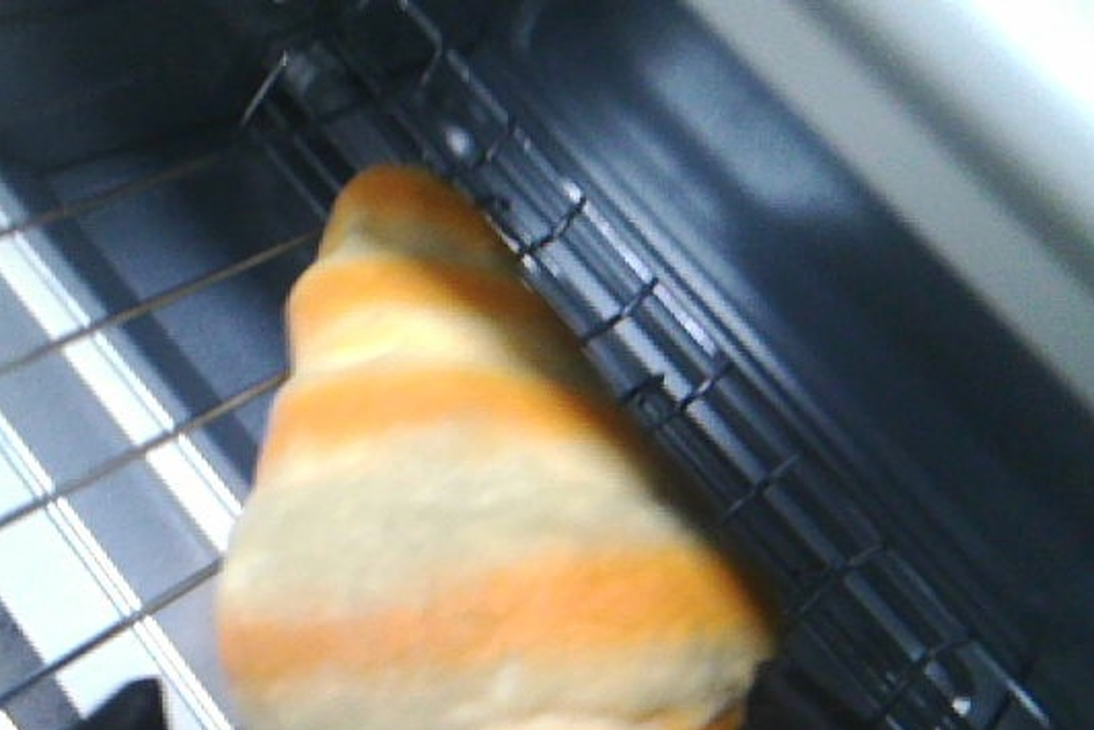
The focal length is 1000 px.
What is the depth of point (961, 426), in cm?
25.6
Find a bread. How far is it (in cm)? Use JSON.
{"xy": [492, 648], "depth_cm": 12.2}
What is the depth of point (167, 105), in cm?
24.6
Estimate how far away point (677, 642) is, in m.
0.127
